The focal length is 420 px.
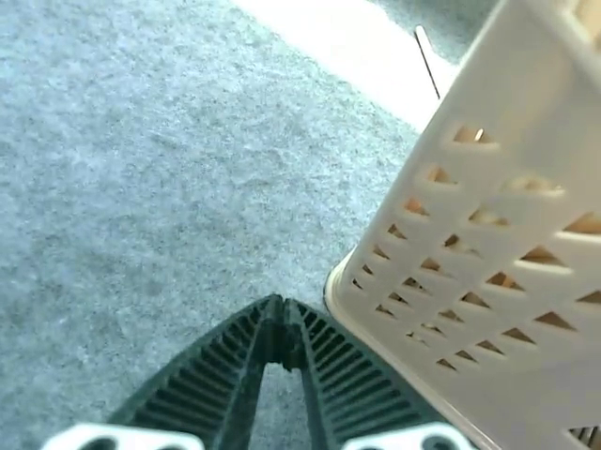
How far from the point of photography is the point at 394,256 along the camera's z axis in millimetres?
142

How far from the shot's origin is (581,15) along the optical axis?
65 mm

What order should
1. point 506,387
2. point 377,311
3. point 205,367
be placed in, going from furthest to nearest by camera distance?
point 377,311, point 506,387, point 205,367

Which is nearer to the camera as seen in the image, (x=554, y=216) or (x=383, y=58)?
(x=554, y=216)

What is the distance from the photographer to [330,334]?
0.376 ft

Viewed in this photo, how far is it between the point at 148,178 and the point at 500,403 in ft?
0.614

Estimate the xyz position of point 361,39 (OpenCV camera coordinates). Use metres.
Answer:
(0.036, -0.136, 0.310)

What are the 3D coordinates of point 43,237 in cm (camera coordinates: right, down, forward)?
(-12.0, 0.5, 19.1)

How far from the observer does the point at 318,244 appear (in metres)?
0.219

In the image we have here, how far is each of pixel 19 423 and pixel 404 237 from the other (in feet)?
0.510

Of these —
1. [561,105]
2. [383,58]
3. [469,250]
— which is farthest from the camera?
[383,58]

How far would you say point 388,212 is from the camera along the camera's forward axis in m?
0.133

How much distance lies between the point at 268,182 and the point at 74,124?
0.105 metres

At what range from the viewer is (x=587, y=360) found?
0.372 ft

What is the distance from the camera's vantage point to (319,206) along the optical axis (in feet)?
0.755

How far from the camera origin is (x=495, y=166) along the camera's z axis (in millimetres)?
94

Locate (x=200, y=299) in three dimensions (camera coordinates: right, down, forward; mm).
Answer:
(-50, 34, 192)

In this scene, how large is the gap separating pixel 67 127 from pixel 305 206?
131 millimetres

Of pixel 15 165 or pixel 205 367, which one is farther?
pixel 15 165

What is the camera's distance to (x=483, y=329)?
13.4 centimetres

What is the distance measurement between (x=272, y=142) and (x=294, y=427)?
0.491 feet

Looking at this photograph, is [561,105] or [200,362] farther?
[200,362]

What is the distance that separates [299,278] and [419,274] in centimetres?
8.1
